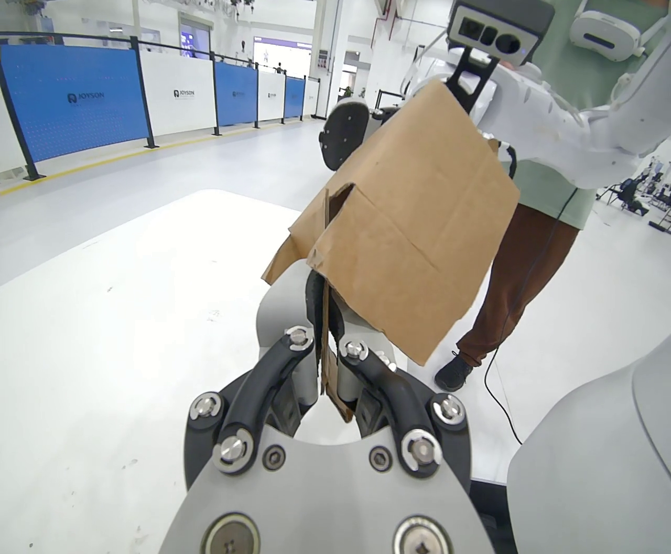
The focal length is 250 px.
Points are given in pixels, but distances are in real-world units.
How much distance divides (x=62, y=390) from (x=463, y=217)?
39.8cm

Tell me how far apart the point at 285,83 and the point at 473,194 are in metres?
6.231

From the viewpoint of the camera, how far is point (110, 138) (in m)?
2.481

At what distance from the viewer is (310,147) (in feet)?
13.987

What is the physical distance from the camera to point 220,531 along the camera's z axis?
0.153 ft

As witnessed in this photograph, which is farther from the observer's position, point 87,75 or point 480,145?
point 87,75

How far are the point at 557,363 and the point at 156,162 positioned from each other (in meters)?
3.818

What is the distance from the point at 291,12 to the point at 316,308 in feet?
24.711

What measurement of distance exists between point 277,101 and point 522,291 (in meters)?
5.621

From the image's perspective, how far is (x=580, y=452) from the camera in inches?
7.51

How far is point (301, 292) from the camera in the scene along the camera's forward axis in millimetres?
105

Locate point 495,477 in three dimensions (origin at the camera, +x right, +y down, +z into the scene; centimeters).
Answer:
(58.6, 67.3, 81.6)

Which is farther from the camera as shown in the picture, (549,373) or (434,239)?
(549,373)

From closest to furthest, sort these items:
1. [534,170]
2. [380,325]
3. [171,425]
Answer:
[380,325]
[171,425]
[534,170]

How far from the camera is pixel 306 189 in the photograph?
8.889ft

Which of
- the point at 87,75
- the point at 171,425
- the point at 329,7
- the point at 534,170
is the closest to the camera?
the point at 171,425

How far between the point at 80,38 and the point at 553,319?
4.704m

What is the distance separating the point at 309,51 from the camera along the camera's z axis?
5.343 meters

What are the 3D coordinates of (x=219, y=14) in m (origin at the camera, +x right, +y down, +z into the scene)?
(-2.136, -5.367, 4.595)

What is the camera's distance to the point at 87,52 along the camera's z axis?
6.572ft

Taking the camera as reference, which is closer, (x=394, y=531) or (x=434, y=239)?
(x=394, y=531)

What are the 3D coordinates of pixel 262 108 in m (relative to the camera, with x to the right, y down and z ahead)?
(-1.177, -3.242, 4.565)

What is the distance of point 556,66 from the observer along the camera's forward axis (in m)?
0.600
